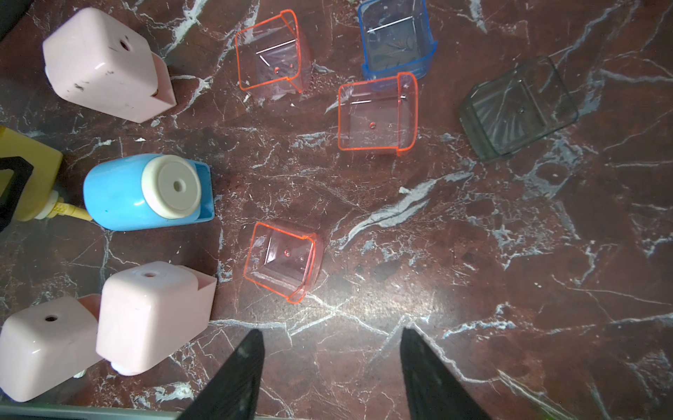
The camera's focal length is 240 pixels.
How far should the hand move laterally to line up with the orange tray seen at (282, 262) in cm? Just the number. Use signs: + is right.

-5.0

How much approach distance remains between the fingertips and the orange tray seen at (282, 262) in cm? Just the number.

12.6

